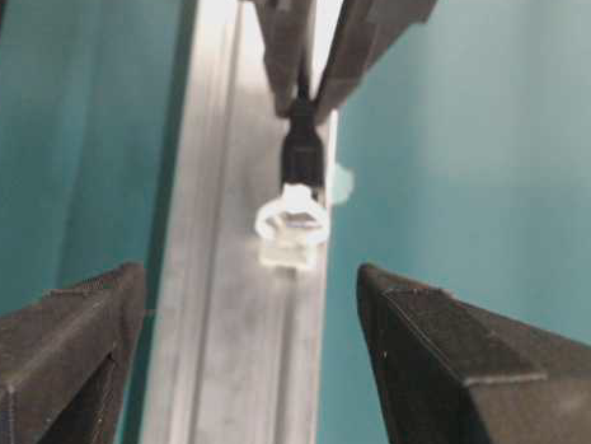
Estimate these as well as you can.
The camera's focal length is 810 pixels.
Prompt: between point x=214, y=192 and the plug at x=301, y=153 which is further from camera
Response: Point x=214, y=192

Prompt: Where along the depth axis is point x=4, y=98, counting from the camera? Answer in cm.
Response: Roughly 33.6 centimetres

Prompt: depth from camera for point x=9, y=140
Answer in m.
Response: Roughly 0.330 metres

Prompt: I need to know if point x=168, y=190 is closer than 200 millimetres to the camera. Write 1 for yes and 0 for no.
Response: 0

